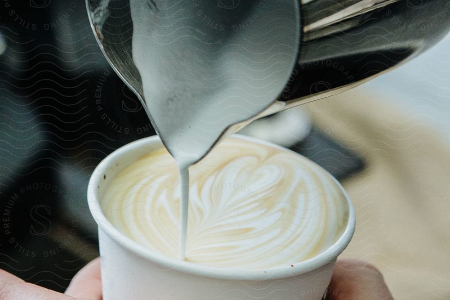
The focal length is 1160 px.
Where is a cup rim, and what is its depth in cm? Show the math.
Pixel: (201, 267)
Edges: (87, 197), (339, 253)
Apparent size = √((339 - 87)² + (253 - 197)²) = 258 px
Real size ≈ 8.7 cm
Depth = focal length × real size / apparent size = 1160 × 8.7 / 258 = 39.1 cm
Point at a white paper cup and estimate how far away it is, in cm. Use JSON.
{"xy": [212, 287], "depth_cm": 38.3}
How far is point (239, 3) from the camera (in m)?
0.389
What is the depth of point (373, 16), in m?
0.378
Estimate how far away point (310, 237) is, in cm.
42.2
